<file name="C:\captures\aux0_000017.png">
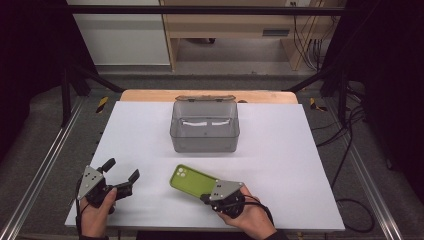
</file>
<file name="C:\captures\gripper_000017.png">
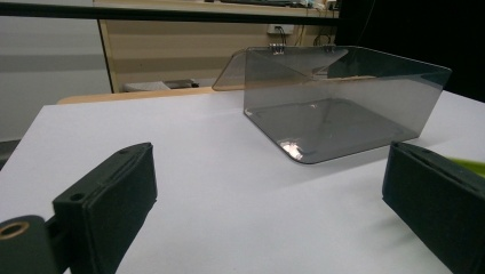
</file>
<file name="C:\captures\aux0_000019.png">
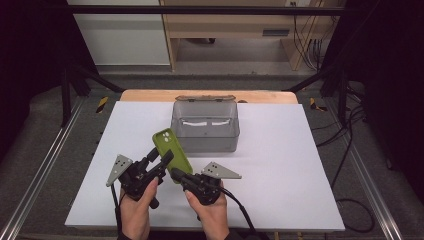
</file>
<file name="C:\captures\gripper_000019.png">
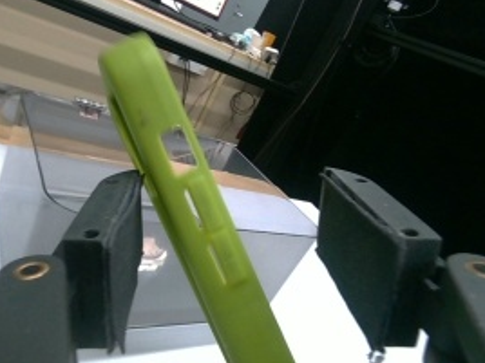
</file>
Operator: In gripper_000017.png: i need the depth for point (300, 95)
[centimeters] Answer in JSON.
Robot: {"answer_cm": 24.8}
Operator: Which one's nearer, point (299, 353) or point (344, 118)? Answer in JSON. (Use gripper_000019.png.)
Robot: {"answer": "point (299, 353)"}
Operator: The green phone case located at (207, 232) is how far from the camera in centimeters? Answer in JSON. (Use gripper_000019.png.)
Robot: {"answer_cm": 8.8}
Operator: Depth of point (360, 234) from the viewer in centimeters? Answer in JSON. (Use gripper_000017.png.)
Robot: {"answer_cm": 19.8}
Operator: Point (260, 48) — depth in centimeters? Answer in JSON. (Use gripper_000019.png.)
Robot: {"answer_cm": 197.3}
